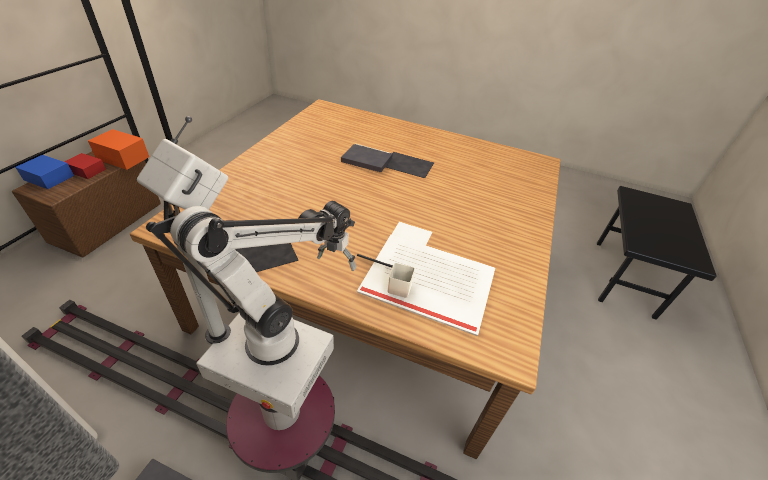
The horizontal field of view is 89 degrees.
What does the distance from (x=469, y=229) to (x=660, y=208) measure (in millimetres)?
1661

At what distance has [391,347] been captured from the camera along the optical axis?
158.6cm

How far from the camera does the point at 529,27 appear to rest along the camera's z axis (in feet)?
11.507

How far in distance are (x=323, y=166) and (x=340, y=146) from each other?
0.269m

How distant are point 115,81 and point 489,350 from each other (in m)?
3.239

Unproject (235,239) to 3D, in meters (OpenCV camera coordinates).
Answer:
(-0.379, -0.001, 0.999)

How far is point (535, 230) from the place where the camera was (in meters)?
2.056

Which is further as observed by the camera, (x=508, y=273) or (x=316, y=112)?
(x=316, y=112)

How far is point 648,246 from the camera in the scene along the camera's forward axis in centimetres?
241.1

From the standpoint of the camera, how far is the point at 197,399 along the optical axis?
80.06 inches

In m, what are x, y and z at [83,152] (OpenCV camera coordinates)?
(-2.279, -0.664, 2.967)

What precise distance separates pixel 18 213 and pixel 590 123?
4.744 meters

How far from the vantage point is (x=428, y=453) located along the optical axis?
1924 millimetres

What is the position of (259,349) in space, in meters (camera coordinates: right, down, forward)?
(-0.422, 0.371, 1.326)

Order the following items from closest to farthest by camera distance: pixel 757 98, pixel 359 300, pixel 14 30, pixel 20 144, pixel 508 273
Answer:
pixel 359 300 < pixel 508 273 < pixel 14 30 < pixel 20 144 < pixel 757 98

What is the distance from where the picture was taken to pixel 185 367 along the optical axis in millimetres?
2152

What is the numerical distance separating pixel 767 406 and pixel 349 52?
14.571 feet

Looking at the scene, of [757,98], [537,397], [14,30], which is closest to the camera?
[537,397]

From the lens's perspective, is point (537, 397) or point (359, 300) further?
point (537, 397)

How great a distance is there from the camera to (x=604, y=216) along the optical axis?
11.559ft

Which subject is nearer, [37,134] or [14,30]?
[14,30]

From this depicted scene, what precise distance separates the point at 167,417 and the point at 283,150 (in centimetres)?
160.1

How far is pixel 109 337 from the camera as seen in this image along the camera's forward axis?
88.91 inches
